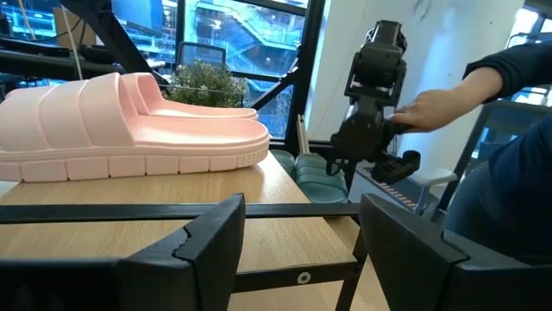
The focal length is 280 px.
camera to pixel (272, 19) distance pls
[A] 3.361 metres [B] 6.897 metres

[A]

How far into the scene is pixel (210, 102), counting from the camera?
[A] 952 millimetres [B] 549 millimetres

[B]

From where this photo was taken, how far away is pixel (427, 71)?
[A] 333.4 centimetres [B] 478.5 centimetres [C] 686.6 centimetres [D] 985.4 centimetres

[A]

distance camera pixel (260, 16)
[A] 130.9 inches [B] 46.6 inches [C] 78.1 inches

[A]

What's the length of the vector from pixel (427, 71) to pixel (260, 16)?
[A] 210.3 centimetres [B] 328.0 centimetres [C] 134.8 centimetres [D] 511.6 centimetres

[A]

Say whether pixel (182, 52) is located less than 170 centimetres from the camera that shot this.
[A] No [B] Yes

[A]

